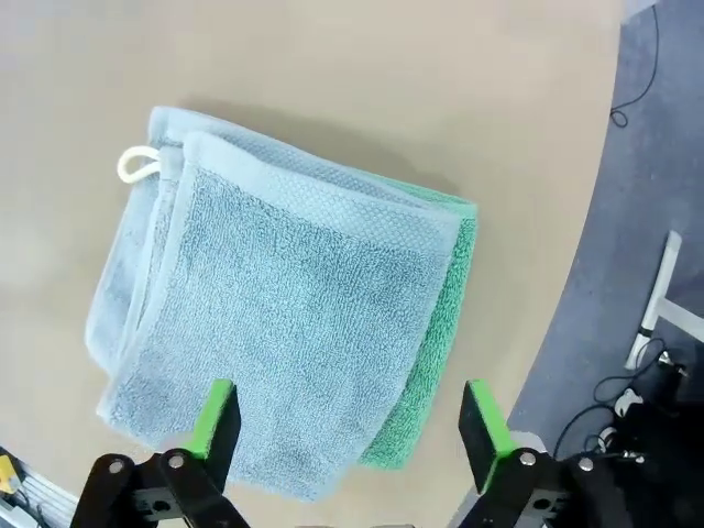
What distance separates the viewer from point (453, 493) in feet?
0.884

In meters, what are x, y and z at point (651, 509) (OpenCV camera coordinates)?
(0.946, 0.755, 0.835)

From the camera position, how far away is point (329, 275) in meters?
0.208

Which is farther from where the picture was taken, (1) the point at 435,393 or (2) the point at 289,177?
(1) the point at 435,393

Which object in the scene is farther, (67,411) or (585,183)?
(67,411)

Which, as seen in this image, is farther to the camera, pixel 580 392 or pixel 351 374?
pixel 580 392

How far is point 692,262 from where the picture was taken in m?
1.065

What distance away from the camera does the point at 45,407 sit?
10.97 inches

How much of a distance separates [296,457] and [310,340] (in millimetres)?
72

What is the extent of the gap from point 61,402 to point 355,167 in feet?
1.053

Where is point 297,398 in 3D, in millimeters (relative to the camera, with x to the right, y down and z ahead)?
(-32, 71, 215)

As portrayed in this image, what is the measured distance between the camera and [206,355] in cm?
20.9

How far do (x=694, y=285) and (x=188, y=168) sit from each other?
63.57 inches

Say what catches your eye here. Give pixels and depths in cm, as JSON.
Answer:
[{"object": "mint green towel", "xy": [435, 342], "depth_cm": 21.9}, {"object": "pale grey-blue towel", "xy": [286, 329], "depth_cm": 21.2}]

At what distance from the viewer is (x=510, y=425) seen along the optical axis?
1241 mm

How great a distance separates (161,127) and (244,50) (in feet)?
0.222

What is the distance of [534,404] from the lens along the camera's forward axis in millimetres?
1216

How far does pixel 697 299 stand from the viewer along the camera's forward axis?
1.094 meters
